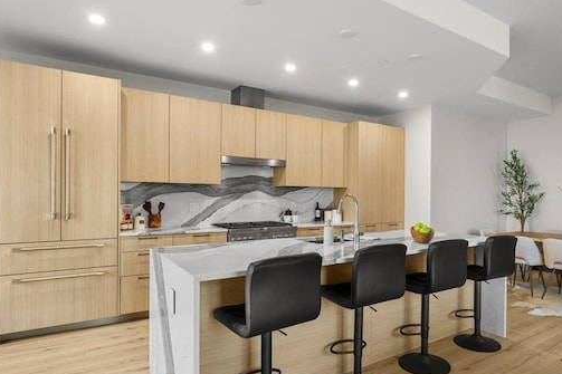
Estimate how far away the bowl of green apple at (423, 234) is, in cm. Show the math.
Endpoints: (410, 232), (434, 232)
Real size ≈ 20.2 cm
Size in pixels = 434 − 410 = 24 px
Focal length ≈ 360 px
Distance from the camera = focal length × real size ÷ size in pixels = 360 × 20.2 ÷ 24 = 303.0 cm
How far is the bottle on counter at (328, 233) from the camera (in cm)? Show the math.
Endpoints: (328, 220), (328, 245)
Real size ≈ 19.3 cm
Size in pixels = 245 − 220 = 25 px
Distance from the camera = focal length × real size ÷ size in pixels = 360 × 19.3 ÷ 25 = 277.9 cm
